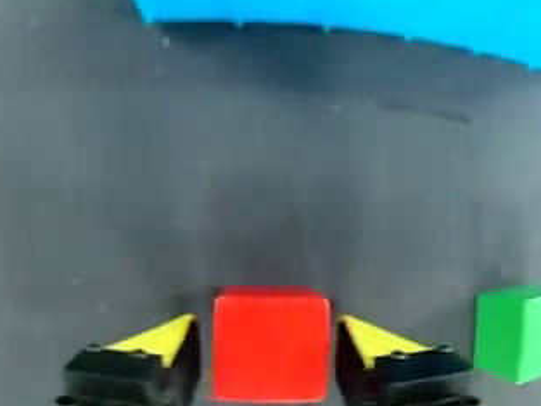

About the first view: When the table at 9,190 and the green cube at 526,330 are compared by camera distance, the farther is the table.
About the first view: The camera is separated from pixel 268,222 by 12.0 centimeters.
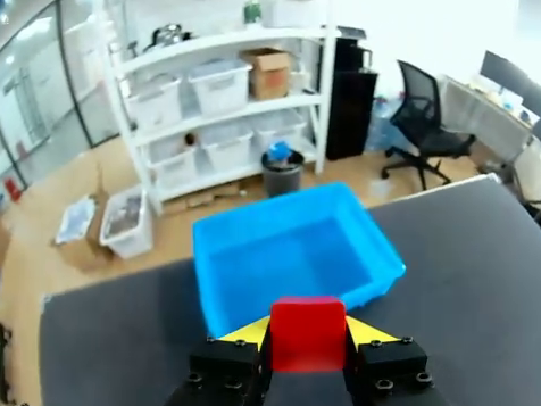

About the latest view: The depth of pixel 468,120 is 209.2 centimeters.
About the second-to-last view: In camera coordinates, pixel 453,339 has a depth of 11.9 centimeters.
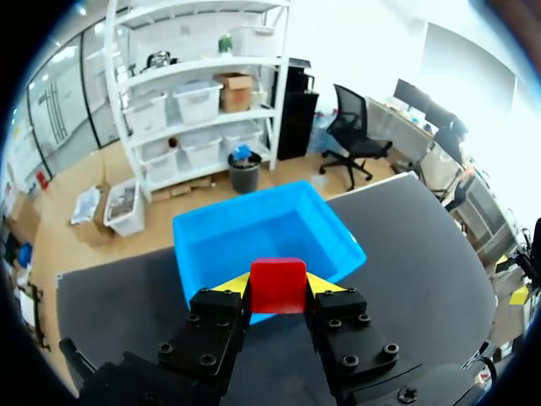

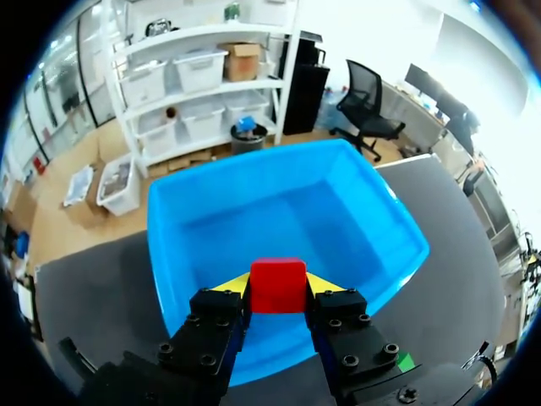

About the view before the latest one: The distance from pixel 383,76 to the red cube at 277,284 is 286.3 centimeters.
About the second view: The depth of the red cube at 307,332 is 9.2 centimeters.
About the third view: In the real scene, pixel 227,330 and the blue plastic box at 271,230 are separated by 25.0 centimeters, point to point.
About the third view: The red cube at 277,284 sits 9.9 centimeters from the camera.
